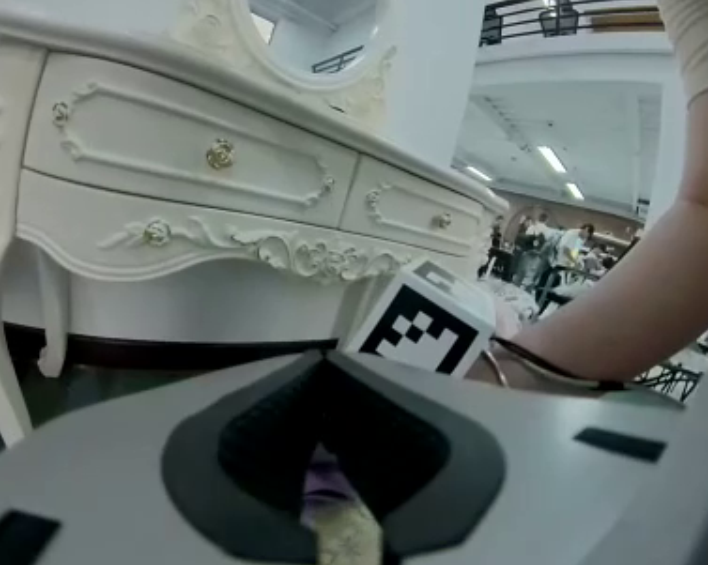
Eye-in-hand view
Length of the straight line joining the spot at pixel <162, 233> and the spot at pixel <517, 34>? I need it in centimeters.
Approximately 395.5 centimeters
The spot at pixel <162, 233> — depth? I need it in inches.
Approximately 9.6 inches
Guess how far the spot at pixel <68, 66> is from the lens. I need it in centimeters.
Approximately 12.5 centimeters
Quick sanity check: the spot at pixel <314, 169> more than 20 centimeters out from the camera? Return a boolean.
True
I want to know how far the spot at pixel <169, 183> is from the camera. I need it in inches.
Approximately 9.2 inches
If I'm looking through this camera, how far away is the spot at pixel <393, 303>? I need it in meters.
Approximately 0.172 meters
